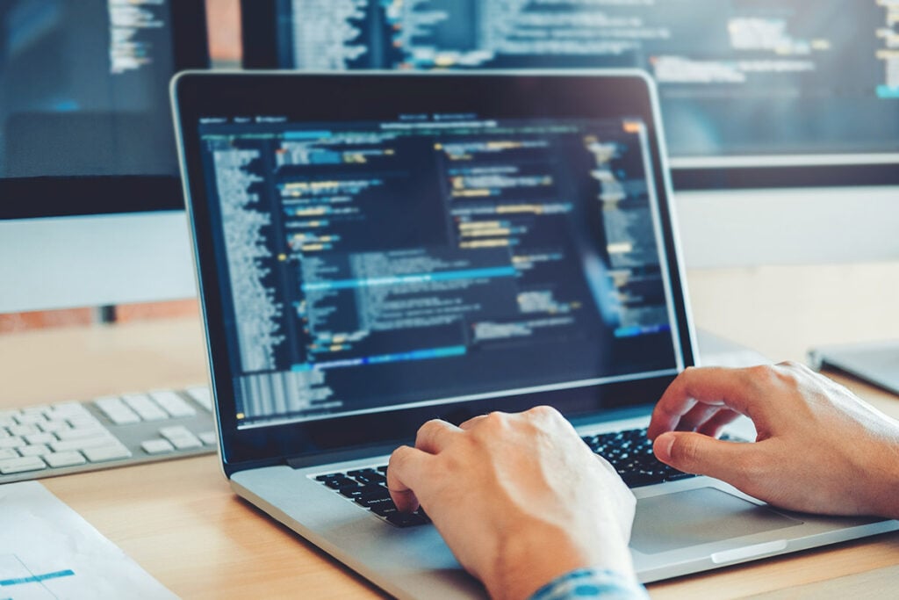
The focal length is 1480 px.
Would you mind estimating how wide the laptop lid @ (427,251) is? (in centimetres) Tell me briefly.
Answer:
The laptop lid @ (427,251): about 31.3 centimetres.
Camera-wise, the laptop lid @ (427,251) or the laptop trackpad @ (699,520), which is closer? Tell me briefly.
Answer:
It looks like the laptop trackpad is nearer.
i need the depth for the laptop keyboard @ (604,444)
(in centimetres) Tell me briefly.
Answer:
Roughly 92.8 centimetres from the viewpoint.
